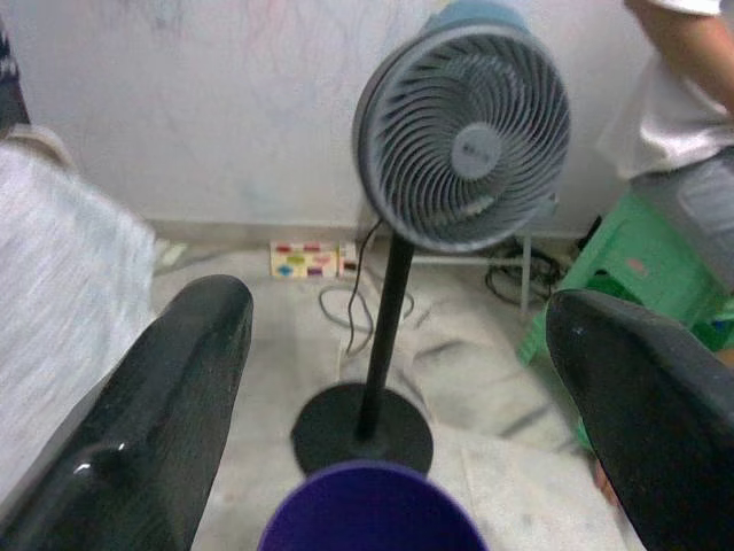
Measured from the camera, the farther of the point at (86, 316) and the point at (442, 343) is the point at (442, 343).
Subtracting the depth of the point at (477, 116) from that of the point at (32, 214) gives -292 millimetres.
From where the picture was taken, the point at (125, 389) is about 61 millimetres away.
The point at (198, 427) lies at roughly 70 millimetres from the camera.
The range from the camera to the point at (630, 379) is 73 millimetres.
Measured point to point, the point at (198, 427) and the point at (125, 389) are 13 millimetres apart.
